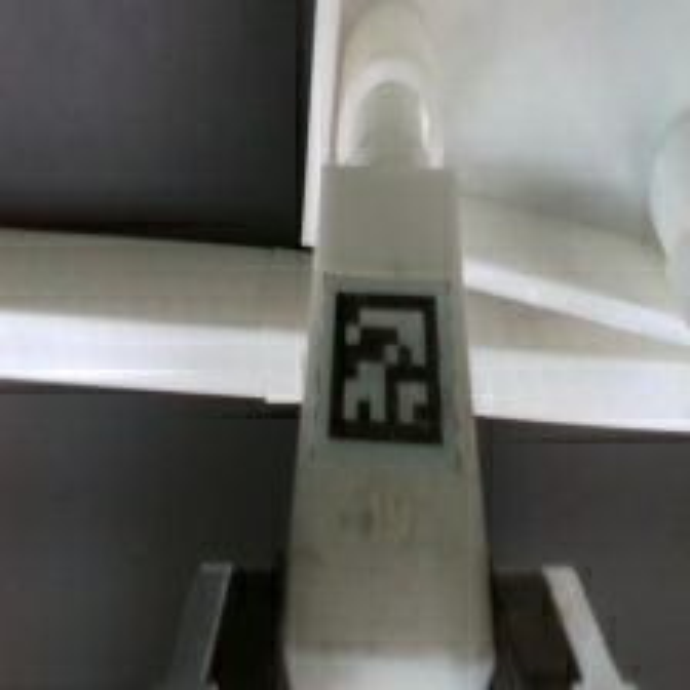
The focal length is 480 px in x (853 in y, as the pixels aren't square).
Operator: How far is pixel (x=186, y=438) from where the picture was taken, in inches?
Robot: 9.7
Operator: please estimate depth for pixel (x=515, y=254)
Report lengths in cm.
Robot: 18.0
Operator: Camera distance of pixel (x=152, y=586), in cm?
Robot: 30.0
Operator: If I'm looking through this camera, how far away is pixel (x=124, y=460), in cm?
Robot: 25.5
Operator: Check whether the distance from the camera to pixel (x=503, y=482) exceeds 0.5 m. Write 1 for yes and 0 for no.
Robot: 0
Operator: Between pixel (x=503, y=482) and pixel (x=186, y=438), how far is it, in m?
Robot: 0.162
